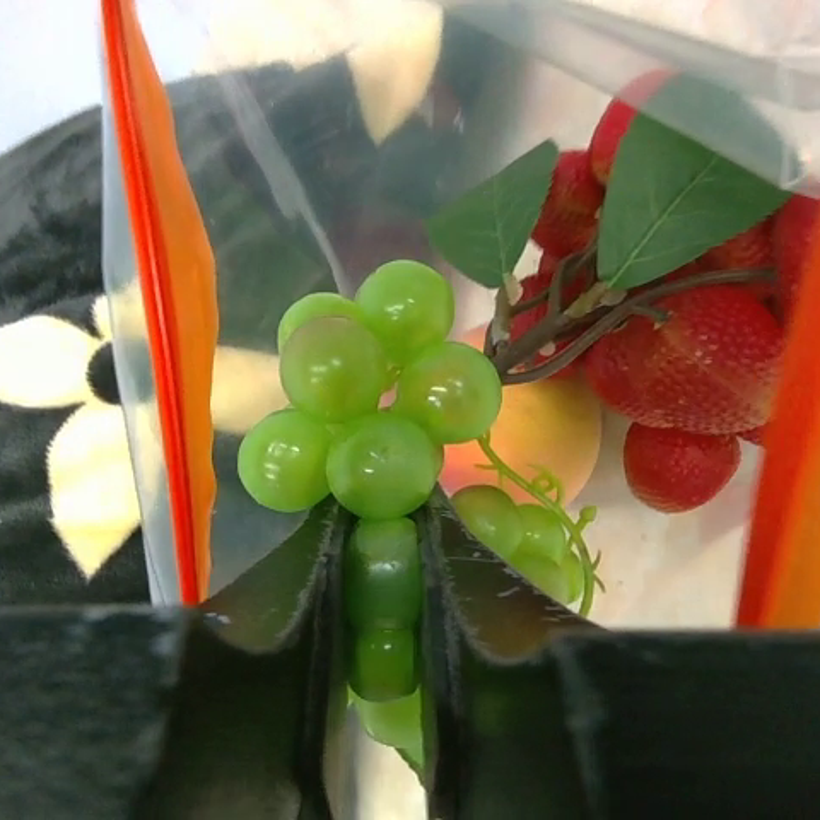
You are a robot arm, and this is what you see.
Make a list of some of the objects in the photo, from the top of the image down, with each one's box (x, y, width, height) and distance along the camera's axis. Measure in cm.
1. red strawberry: [702, 219, 72, 80]; 16.1 cm
2. red strawberry: [584, 285, 198, 149]; 16.2 cm

